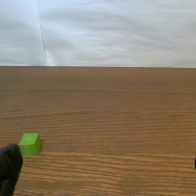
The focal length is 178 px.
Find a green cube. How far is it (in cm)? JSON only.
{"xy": [30, 144], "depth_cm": 29.2}
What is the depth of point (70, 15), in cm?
53.5
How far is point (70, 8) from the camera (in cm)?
52.4
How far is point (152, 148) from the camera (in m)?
0.317
